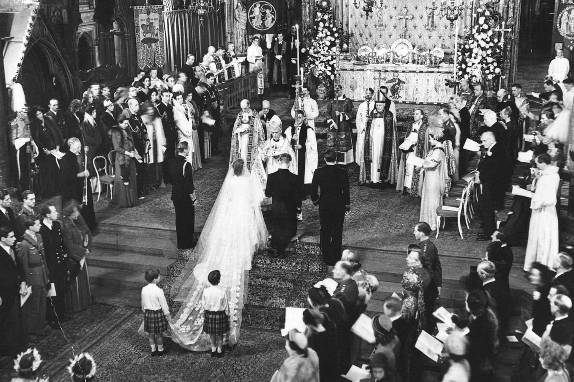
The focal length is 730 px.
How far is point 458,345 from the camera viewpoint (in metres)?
5.93

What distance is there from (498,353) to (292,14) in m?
17.4

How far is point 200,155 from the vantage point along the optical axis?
15412mm

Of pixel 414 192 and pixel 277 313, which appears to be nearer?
pixel 277 313

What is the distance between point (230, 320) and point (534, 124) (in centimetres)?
769

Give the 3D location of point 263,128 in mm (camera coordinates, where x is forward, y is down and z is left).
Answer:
(13176, -1134, 432)

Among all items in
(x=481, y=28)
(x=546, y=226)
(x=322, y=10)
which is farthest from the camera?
(x=322, y=10)

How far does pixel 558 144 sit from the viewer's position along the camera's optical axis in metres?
9.08

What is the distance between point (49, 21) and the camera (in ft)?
49.2

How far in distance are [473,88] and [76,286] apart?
8.24 meters

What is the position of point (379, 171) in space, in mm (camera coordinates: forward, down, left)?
(13343, -361, -1686)

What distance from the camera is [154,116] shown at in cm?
1317

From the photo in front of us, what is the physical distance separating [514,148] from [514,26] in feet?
24.6

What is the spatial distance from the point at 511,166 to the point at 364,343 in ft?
15.1

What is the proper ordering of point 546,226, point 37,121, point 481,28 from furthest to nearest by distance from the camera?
1. point 481,28
2. point 37,121
3. point 546,226

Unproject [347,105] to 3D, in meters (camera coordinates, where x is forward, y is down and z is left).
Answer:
(13.51, -1.59, -1.12)

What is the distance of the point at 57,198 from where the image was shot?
10.4 meters

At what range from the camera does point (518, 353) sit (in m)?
8.30

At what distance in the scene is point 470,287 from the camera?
24.3ft

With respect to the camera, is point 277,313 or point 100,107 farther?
point 100,107

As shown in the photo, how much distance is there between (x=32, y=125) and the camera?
12270 millimetres

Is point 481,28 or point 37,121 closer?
point 37,121

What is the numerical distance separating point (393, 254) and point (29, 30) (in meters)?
7.65
